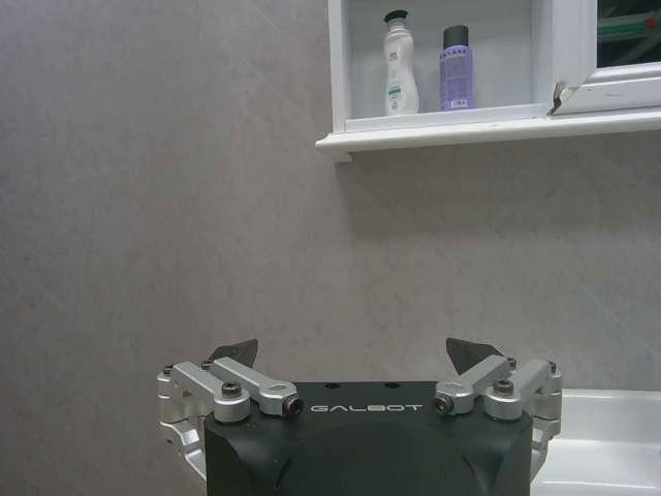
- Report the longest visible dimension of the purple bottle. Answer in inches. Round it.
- 5 inches.
